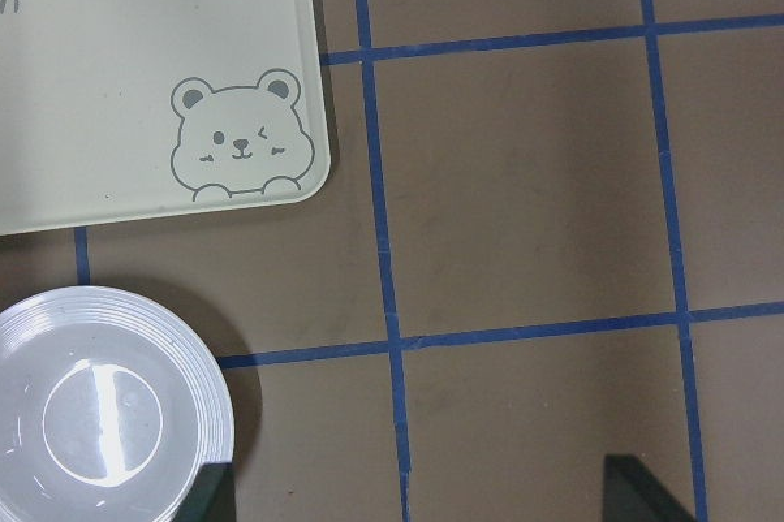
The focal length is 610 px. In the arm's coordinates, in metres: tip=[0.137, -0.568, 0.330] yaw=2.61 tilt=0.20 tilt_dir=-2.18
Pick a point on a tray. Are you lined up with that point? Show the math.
Tray: at (137, 78)
Where the gripper would land: (381, 362)
Offset right in the picture ≈ -0.192 m
Offset up in the picture ≈ 0.234 m
Picture right, in the arm's axes = (cos(yaw), sin(yaw)) = (cos(2.61), sin(2.61)) = (-0.862, 0.507)
Picture up, in the arm's axes = (-sin(yaw), cos(yaw)) = (-0.507, -0.862)
Move = offset right * picture right + offset up * picture up = -0.192 * (-0.862, 0.507) + 0.234 * (-0.507, -0.862) = (0.047, -0.299) m
Target = tip + move = (0.137, -0.568) + (0.047, -0.299) = (0.184, -0.867) m
Length of the move = sqrt(0.047^2 + (-0.299)^2) = 0.303 m
Lined up (within 0.02 m)? 0.303 >= 0.02, so no
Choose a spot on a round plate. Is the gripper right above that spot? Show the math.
Round plate: at (90, 404)
Where the gripper would land: (381, 362)
Offset right in the picture ≈ -0.231 m
Offset up in the picture ≈ -0.027 m
Picture right, in the arm's axes = (cos(yaw), sin(yaw)) = (cos(2.61), sin(2.61)) = (-0.862, 0.507)
Picture up, in the arm's axes = (-sin(yaw), cos(yaw)) = (-0.507, -0.862)
Move = offset right * picture right + offset up * picture up = -0.231 * (-0.862, 0.507) + (-0.027) * (-0.507, -0.862) = (0.213, -0.094) m
Target = tip + move = (0.137, -0.568) + (0.213, -0.094) = (0.350, -0.662) m
Length of the move = sqrt(0.213^2 + (-0.094)^2) = 0.233 m
Lined up (within 0.02 m)? 0.233 >= 0.02, so no
